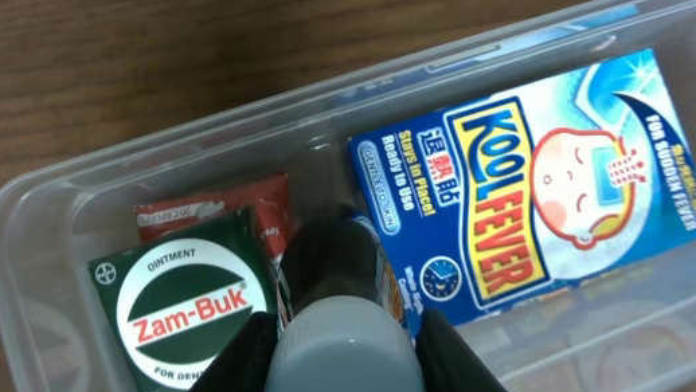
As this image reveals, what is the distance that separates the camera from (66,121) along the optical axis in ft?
0.707

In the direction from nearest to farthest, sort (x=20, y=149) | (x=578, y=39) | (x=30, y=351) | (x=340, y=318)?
(x=340, y=318) → (x=30, y=351) → (x=20, y=149) → (x=578, y=39)

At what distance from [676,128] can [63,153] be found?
0.318m

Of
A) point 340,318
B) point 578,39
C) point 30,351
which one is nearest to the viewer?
point 340,318

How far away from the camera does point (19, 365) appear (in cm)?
12.3

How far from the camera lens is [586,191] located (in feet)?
0.731

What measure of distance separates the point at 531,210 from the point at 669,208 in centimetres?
7.8

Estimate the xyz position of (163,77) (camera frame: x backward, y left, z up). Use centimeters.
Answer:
(-22.3, 9.7, 6.2)

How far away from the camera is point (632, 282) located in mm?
255

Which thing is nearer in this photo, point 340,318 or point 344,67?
point 340,318

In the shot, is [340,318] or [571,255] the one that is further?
[571,255]

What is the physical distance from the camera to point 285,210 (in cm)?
19.1

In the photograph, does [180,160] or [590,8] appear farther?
[590,8]

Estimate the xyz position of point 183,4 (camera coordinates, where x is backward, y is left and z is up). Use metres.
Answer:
(-0.224, 0.088, 0.102)

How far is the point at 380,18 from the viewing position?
0.239 m

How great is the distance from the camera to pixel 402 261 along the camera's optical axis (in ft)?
0.679

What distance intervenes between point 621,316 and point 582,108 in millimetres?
123

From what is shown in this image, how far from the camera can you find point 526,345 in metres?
0.244

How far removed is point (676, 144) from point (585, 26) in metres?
0.082

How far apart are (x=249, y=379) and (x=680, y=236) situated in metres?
0.248

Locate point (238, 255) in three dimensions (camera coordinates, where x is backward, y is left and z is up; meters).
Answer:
(-0.158, 0.040, -0.022)

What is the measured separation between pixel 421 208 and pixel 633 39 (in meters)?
0.174

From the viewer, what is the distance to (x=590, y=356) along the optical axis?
0.251m
